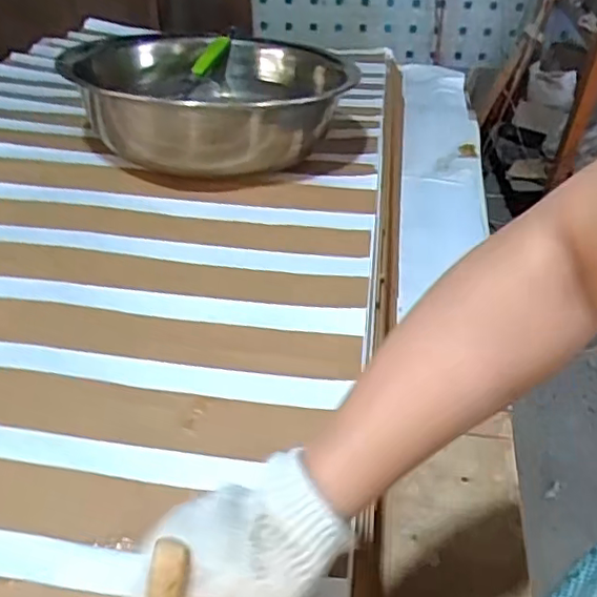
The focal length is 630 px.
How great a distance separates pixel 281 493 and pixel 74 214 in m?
0.541

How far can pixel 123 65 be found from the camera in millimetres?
891

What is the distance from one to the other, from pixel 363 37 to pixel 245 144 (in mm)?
1489

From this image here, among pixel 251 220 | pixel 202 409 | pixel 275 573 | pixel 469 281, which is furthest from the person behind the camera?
pixel 251 220

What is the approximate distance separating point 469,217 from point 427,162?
5.13 inches

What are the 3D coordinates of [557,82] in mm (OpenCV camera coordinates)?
(747, -623, 1823)

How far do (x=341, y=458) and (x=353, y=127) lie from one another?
741mm

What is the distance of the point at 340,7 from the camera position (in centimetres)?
195.1

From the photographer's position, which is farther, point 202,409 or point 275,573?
point 202,409

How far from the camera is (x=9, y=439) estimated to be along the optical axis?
516 mm

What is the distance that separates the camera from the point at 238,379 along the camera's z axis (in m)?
0.565

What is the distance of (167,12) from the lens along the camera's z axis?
6.778 feet

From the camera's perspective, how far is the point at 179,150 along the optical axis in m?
0.759

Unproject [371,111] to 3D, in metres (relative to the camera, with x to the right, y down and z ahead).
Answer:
(0.121, -0.309, 1.049)

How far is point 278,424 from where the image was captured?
0.540 m

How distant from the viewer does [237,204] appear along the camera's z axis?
767mm

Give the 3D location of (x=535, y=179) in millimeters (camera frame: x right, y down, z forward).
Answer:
(687, -346, 1832)

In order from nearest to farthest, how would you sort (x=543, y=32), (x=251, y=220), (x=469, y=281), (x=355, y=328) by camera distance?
(x=469, y=281) → (x=355, y=328) → (x=251, y=220) → (x=543, y=32)

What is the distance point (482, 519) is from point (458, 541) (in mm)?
37

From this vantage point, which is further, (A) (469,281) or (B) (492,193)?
(B) (492,193)

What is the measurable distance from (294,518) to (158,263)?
43.5cm

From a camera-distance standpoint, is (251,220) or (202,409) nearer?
(202,409)

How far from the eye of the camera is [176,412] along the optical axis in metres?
0.546
